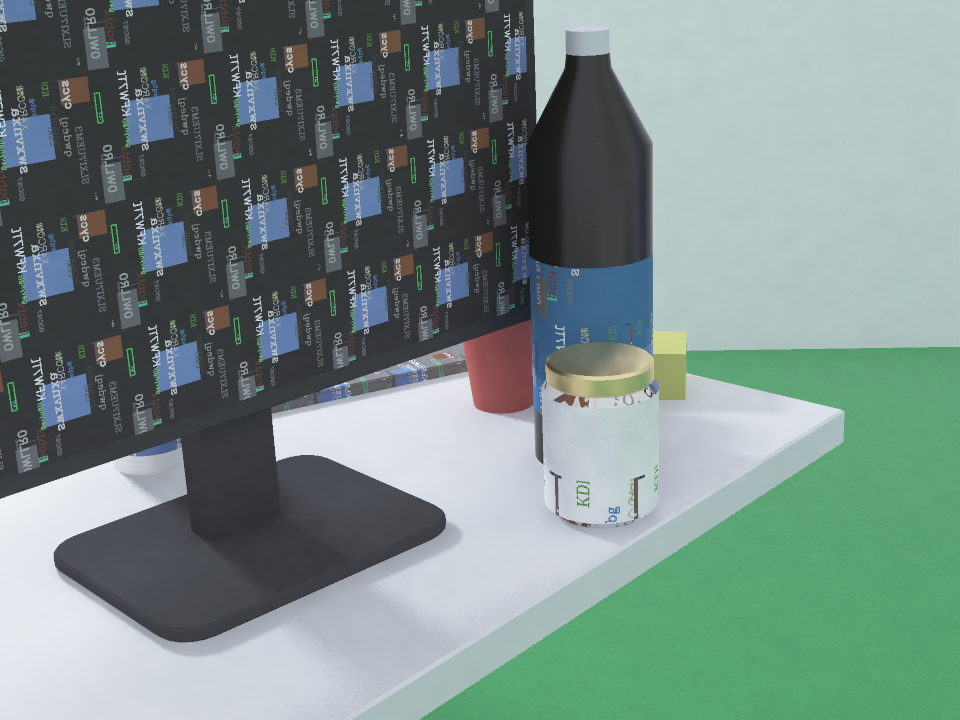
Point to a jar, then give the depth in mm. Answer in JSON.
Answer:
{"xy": [600, 434], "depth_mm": 941}

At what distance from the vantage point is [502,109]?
1031mm

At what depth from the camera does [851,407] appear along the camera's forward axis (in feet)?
11.728

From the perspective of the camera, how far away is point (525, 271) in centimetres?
108.4

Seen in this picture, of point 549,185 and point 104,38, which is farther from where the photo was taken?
point 549,185

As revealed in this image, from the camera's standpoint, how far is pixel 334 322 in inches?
38.13

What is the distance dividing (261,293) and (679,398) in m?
0.404

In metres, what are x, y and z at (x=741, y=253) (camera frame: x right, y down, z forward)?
(0.701, -0.286, 3.911)

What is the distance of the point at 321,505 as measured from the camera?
99.8cm

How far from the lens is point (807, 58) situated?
372.7 centimetres

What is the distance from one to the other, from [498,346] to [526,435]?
74 mm

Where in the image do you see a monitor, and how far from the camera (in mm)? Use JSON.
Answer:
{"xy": [245, 265], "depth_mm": 909}

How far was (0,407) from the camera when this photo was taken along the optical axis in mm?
816

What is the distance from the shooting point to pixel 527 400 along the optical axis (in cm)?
117.6

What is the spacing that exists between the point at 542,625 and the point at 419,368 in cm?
40.0

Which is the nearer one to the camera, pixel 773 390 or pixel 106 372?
pixel 106 372

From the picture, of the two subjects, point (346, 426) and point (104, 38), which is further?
point (346, 426)

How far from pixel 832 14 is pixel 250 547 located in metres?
3.098

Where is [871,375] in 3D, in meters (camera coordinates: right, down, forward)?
(1.014, 0.040, 3.777)
